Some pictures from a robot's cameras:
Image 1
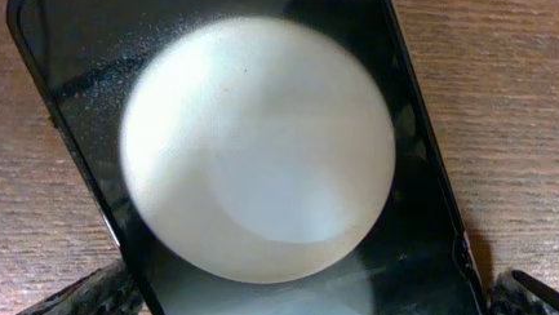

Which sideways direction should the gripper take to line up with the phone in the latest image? right
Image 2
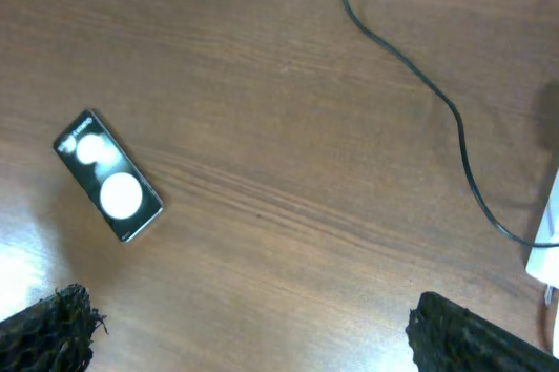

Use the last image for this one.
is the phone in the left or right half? left
